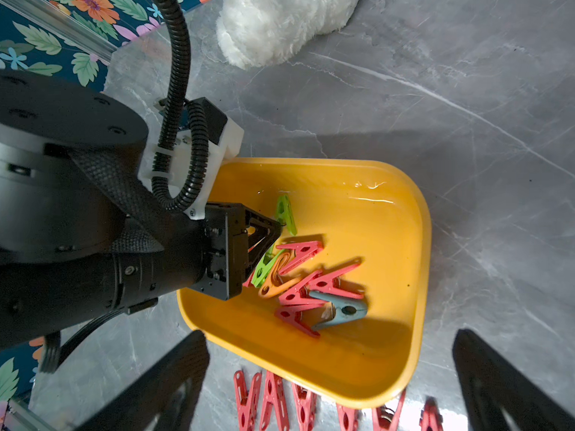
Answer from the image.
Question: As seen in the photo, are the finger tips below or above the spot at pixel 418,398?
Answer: above

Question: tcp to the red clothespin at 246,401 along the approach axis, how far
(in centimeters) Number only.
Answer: 8.5

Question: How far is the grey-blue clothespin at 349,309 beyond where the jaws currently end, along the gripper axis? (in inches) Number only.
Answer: 4.2

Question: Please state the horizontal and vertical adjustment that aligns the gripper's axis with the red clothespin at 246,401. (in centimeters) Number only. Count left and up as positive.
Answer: [+8.0, -20.5]

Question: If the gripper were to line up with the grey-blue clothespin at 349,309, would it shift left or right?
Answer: right

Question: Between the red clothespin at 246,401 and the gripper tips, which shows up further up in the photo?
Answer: the gripper tips

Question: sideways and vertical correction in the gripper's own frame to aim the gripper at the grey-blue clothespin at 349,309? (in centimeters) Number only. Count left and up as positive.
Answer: [-2.4, -10.2]

